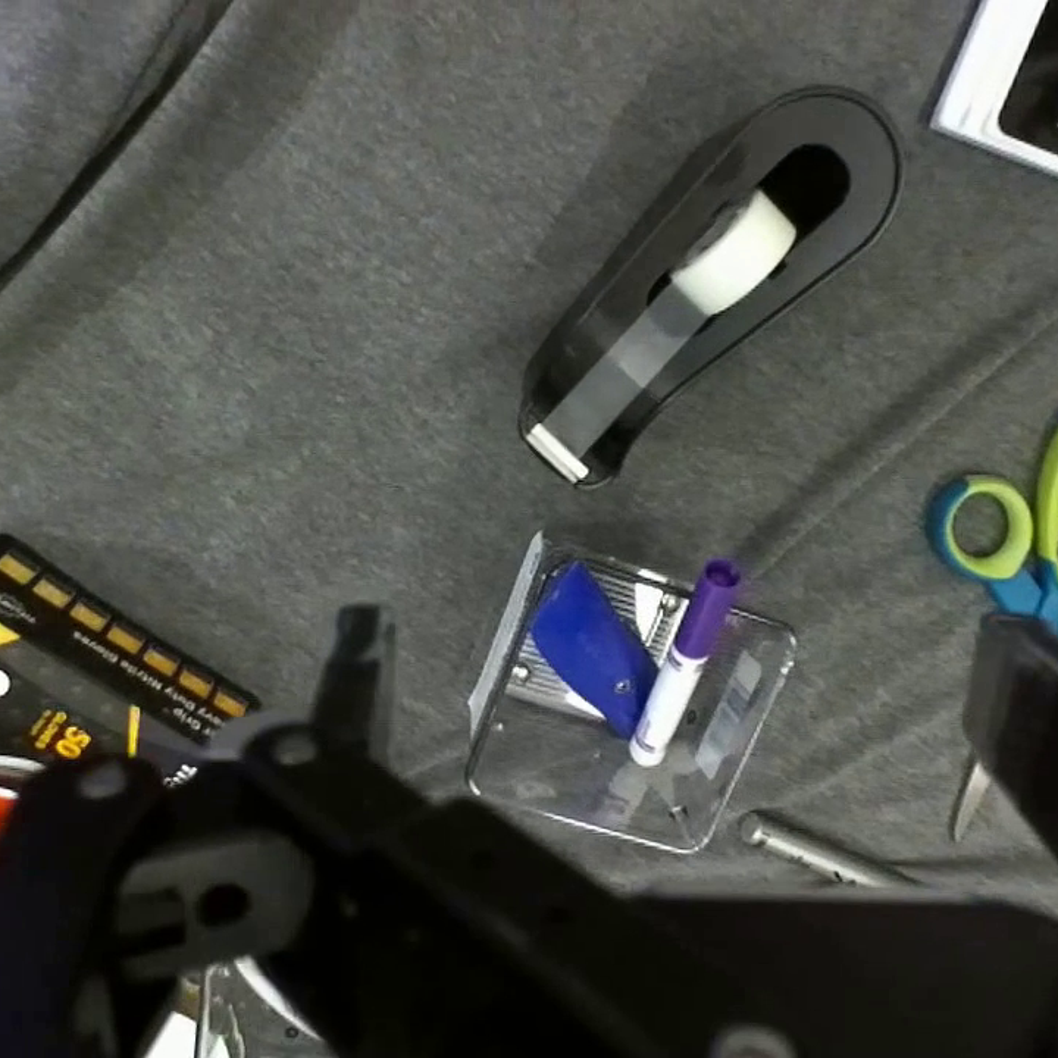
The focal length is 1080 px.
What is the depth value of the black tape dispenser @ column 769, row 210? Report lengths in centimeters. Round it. approximately 37 cm
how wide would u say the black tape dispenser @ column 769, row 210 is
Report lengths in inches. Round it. approximately 2 in
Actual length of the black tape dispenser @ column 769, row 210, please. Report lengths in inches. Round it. approximately 6 in
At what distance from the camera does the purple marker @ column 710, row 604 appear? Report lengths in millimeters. approximately 368 mm
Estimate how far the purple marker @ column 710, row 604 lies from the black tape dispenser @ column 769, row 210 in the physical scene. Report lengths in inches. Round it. approximately 5 in
